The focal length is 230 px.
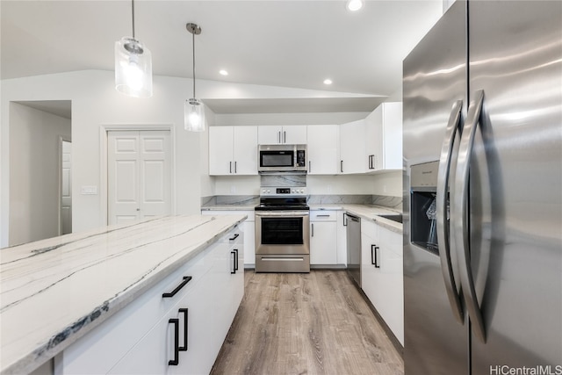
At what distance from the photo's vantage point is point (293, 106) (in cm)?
362

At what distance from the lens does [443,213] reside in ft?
2.49

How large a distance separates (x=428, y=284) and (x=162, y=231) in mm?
1402

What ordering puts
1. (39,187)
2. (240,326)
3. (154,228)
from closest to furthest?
(154,228)
(240,326)
(39,187)

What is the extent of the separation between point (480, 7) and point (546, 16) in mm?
238

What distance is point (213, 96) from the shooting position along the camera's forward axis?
3.25m

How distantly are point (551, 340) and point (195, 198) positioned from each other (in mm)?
3270

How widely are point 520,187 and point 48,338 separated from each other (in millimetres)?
1040

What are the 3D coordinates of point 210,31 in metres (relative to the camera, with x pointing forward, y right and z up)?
(2.21, -0.67, 1.48)

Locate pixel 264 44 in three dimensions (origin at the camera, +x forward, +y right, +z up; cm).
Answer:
(234, -16, 144)

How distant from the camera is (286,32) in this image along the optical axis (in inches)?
84.4

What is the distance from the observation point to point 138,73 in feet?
4.59

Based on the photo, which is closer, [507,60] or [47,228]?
[507,60]

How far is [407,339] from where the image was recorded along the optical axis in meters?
1.15

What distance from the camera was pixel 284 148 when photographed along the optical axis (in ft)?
11.3

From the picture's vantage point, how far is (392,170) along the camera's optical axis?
2873mm

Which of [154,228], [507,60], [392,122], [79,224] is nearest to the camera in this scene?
[507,60]

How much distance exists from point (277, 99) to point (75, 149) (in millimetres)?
2885

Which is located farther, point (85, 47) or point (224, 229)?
point (85, 47)

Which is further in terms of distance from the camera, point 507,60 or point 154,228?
point 154,228

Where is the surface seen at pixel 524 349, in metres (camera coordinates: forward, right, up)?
(0.56, 0.59, -0.39)

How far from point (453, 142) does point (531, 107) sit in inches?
8.3

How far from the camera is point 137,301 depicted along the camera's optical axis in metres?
0.70
